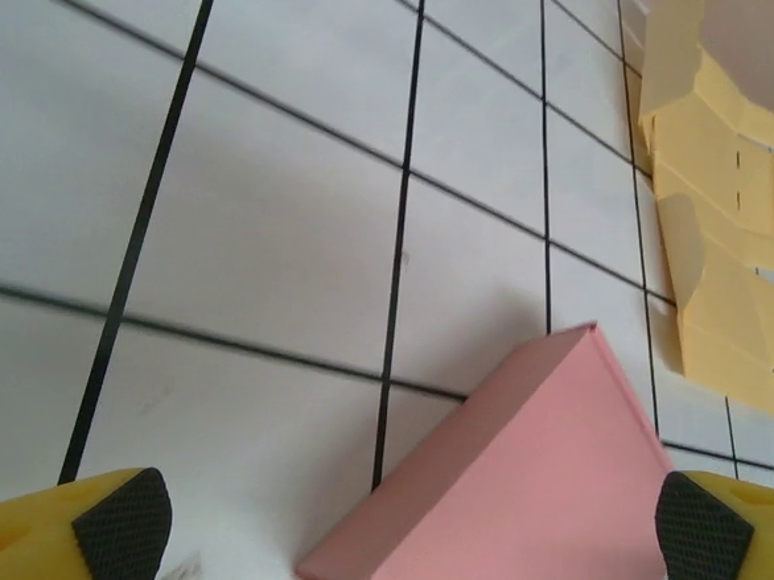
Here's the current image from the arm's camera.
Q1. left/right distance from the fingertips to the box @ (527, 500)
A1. Right: 4.1 cm

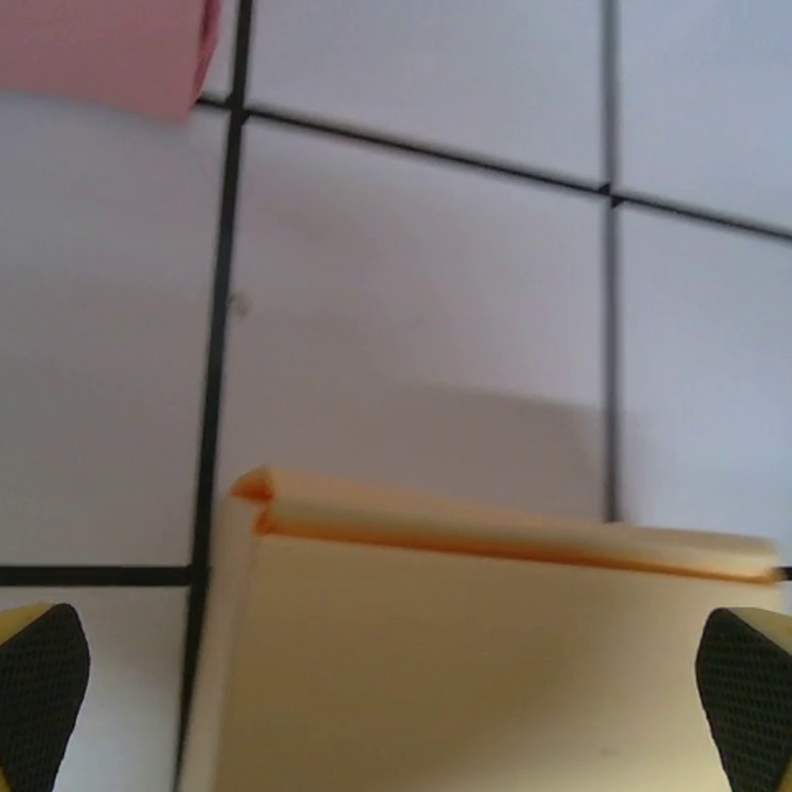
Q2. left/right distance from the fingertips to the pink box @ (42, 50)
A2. Left: 6.3 cm

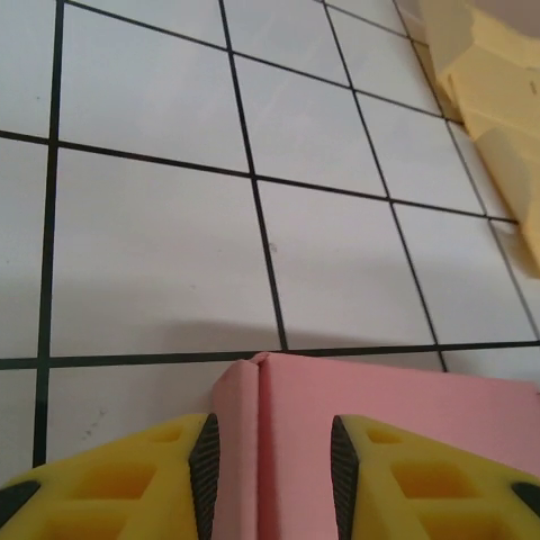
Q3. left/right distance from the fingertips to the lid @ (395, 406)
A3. Right: 4.5 cm

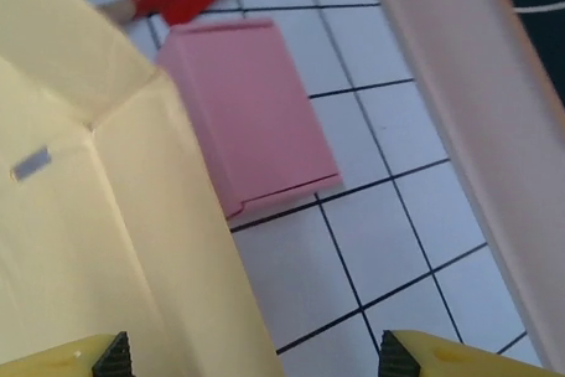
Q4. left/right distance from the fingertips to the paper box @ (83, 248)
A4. Left: 4.7 cm

